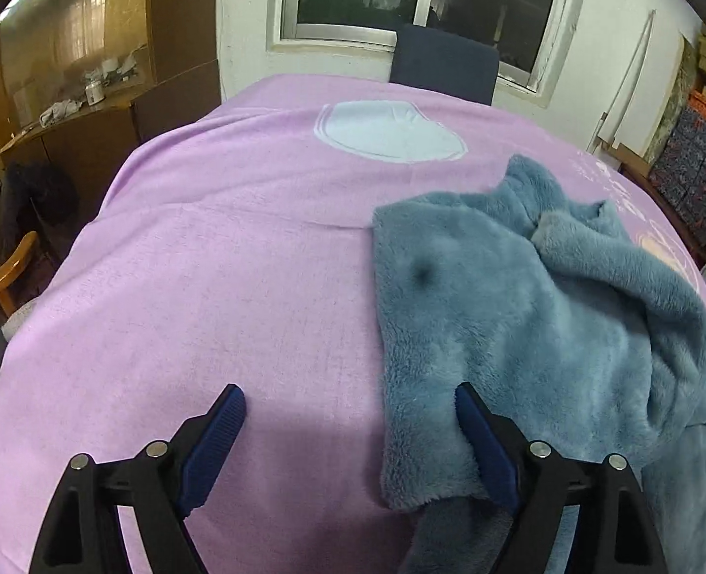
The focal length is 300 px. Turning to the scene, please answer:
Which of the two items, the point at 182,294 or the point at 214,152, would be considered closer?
the point at 182,294

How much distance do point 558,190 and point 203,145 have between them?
0.288m

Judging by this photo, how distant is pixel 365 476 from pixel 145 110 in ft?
3.329

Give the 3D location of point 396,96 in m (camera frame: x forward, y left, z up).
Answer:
(0.367, -0.062, 0.271)

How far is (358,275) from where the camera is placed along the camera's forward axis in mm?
158

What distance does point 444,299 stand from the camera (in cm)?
12.2

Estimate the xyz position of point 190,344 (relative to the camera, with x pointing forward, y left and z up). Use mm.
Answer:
(121, 73, -25)

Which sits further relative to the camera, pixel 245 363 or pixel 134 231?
pixel 134 231

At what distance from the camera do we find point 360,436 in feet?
0.355

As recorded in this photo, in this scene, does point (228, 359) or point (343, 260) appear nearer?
point (228, 359)

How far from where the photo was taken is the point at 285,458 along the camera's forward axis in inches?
3.90

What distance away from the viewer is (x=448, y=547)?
69mm

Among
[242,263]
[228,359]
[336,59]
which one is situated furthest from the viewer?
[336,59]

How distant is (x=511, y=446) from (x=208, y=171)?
0.244 meters

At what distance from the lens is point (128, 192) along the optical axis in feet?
0.598

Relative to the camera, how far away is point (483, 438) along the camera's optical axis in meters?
0.080

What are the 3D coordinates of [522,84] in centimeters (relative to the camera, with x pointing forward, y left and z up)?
(92.5, -72.0, 87.6)

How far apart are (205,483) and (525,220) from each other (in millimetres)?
217

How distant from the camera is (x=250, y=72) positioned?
95.9 cm

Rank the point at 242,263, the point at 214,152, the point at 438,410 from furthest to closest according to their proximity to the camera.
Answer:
the point at 214,152
the point at 242,263
the point at 438,410

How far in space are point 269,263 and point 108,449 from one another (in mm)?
123

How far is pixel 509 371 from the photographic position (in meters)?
0.102

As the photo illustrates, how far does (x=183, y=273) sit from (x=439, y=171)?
21.1cm
